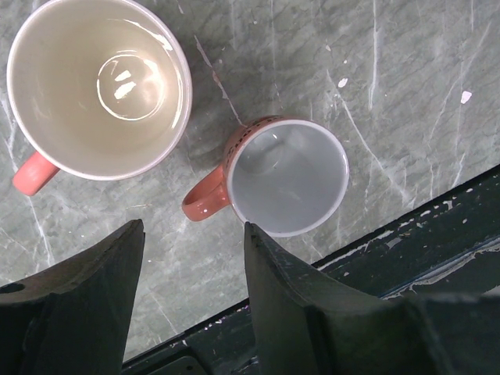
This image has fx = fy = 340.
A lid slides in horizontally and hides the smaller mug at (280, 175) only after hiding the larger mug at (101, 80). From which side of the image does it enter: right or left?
left
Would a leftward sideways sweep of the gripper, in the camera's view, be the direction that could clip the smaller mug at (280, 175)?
no
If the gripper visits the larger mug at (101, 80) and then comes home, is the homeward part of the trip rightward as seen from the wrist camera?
yes
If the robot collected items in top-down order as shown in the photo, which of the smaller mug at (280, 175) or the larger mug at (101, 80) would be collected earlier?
the larger mug
